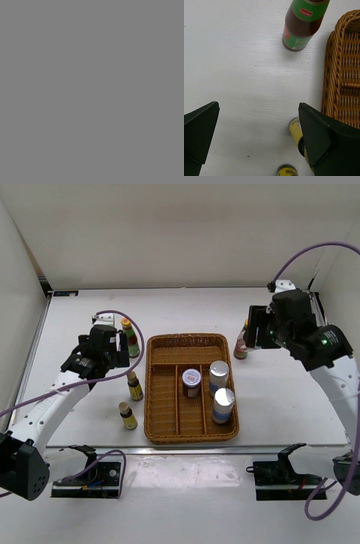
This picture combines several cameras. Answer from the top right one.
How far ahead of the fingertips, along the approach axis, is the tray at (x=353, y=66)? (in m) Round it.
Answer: Estimated 0.14m.
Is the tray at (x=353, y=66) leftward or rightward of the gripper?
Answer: Right, I think.
